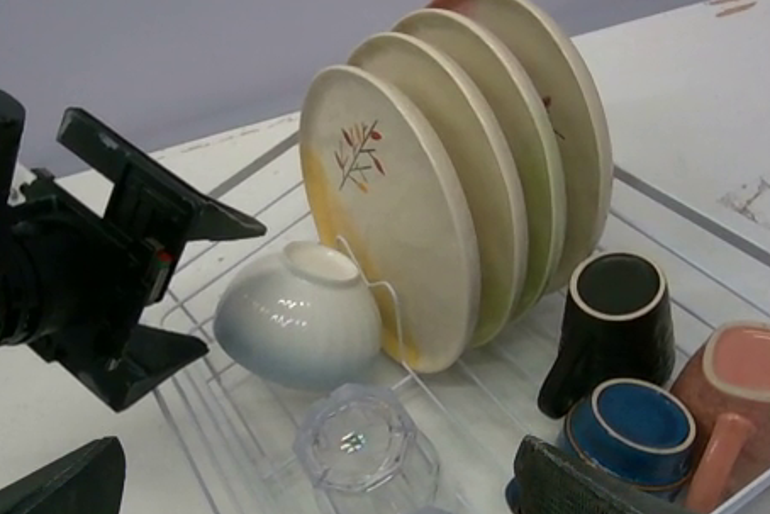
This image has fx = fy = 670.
If the white bowl at (x=297, y=321) stays put, which way does the blue cup at (x=630, y=428) go to reach it, right or left?
=> left
Is the dish rack at (x=233, y=419) positioned on the right or on the left of the dark cup at (x=618, y=316), as seen in the image?
=> left
Down or up in the picture: which way must the dish rack at (x=233, y=419) go to end up at the dark cup at (x=618, y=316)?
=> up
Image question: is the dish rack at (x=233, y=419) up or down from the white bowl at (x=297, y=321)?
=> down
